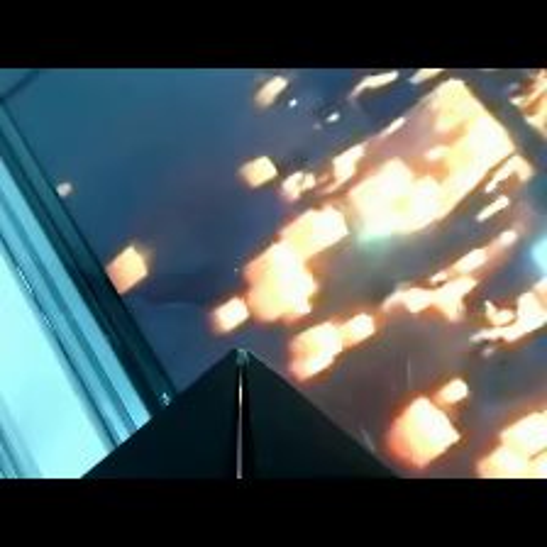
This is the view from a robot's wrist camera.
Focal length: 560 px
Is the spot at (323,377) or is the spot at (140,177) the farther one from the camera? spot at (140,177)
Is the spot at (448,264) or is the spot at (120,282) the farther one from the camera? spot at (120,282)
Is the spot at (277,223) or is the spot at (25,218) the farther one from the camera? spot at (25,218)
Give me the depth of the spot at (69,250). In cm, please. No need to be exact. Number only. 51
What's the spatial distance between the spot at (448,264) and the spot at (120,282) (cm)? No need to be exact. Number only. 27
